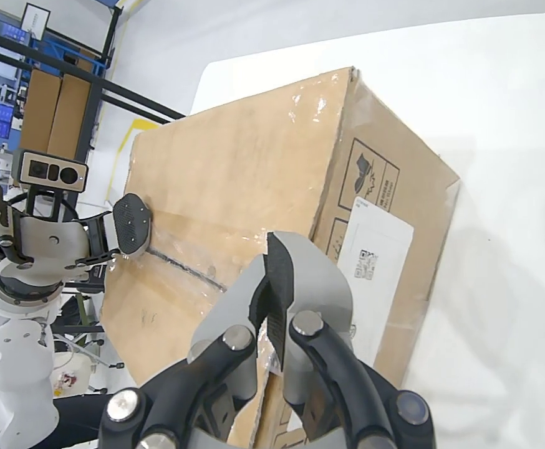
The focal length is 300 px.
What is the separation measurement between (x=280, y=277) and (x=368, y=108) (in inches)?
4.13

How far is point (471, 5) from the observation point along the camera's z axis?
2.749ft

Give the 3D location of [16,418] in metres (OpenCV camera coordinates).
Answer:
(-0.388, 0.294, 0.434)

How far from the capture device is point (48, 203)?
330 millimetres

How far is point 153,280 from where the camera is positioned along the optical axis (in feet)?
0.889

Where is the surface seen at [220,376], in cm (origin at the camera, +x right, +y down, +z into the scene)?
(-1.3, 3.7, 7.2)

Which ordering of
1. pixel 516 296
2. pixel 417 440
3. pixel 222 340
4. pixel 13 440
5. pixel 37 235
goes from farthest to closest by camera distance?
pixel 13 440 > pixel 37 235 > pixel 516 296 > pixel 222 340 > pixel 417 440

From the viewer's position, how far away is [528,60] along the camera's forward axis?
21.6cm

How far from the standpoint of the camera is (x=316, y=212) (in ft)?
0.477

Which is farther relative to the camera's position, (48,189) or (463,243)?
(48,189)

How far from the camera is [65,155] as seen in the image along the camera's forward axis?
0.785m

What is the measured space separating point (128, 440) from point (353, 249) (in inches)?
5.46

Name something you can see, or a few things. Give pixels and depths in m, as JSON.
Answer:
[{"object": "white label", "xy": [378, 246], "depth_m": 0.186}]

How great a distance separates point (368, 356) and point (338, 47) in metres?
0.355

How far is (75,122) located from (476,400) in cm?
97.1

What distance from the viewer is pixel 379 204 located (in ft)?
0.583

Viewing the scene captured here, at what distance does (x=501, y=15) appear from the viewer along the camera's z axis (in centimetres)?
77.3
